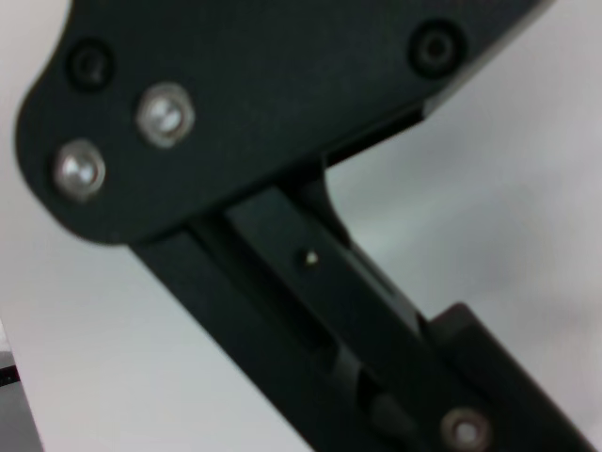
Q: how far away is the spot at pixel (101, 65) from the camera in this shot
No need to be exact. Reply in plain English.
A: Estimated at 6 cm.
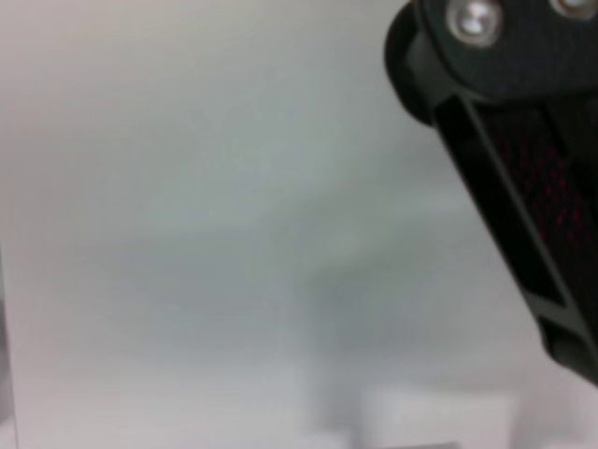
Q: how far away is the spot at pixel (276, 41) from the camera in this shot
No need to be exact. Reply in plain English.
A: Estimated at 21 cm.
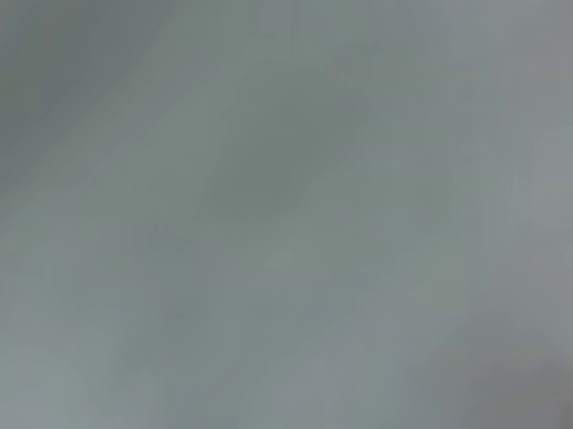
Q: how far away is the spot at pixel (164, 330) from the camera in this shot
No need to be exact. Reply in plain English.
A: Estimated at 23 cm.
